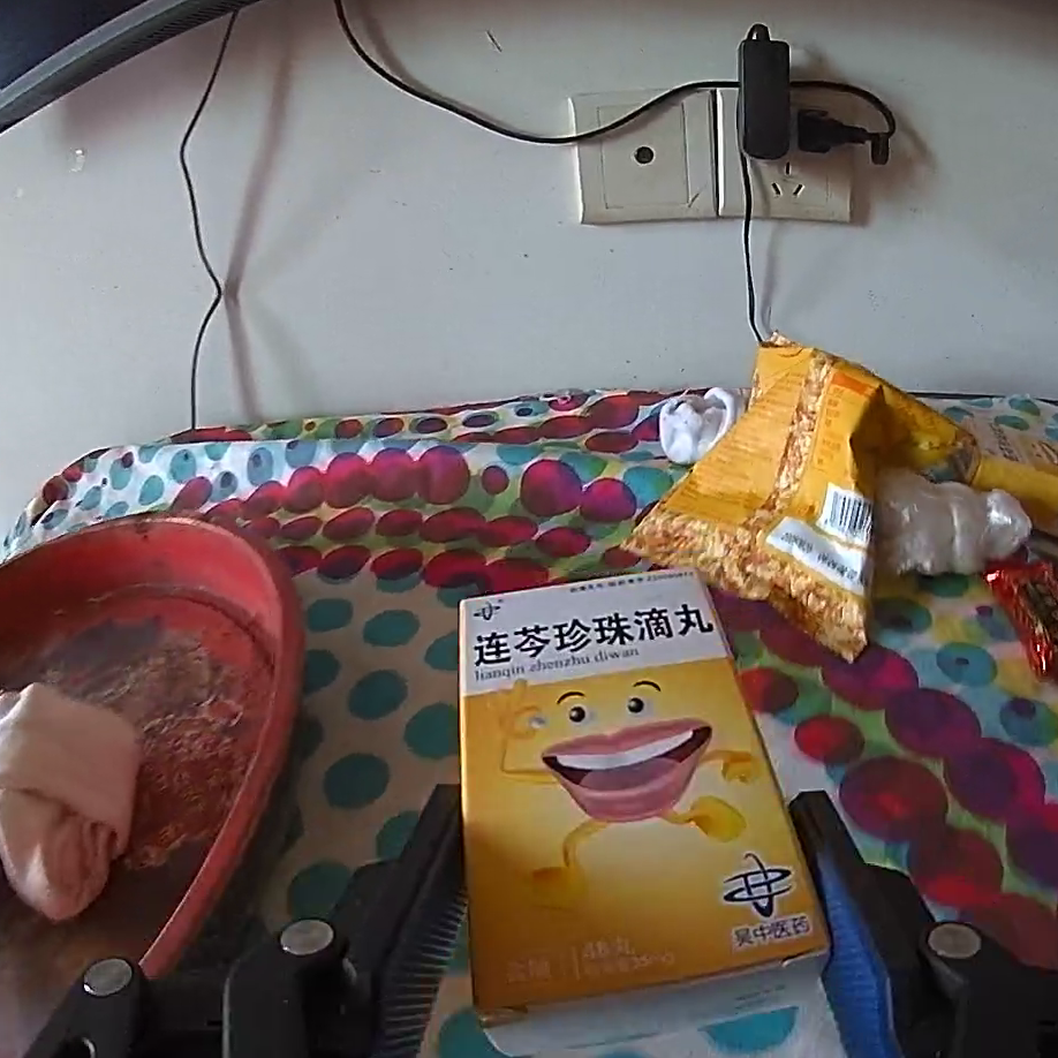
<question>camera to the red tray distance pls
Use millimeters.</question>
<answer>About 295 mm.</answer>
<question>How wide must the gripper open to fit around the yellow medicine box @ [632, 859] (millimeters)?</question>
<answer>About 49 mm.</answer>
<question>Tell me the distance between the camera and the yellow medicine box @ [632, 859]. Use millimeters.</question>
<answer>About 99 mm.</answer>
